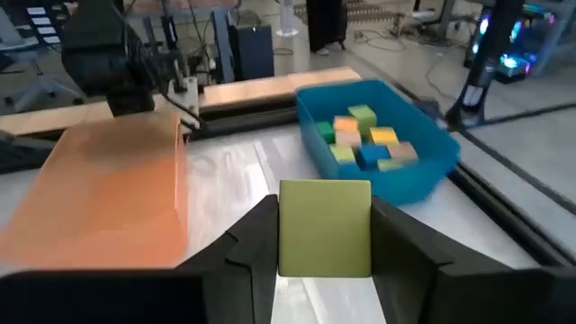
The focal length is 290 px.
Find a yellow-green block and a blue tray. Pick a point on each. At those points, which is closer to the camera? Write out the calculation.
Yellow-green block: pixel (325, 228), depth ≈ 9.3 cm
Blue tray: pixel (373, 135), depth ≈ 35.5 cm
Depths: 9.3 < 35.5
Closer to the camera: yellow-green block
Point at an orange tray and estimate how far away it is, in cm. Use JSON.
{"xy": [107, 194], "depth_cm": 24.4}
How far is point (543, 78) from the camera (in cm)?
240.4
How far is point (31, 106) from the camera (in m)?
2.248
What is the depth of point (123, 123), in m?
0.337
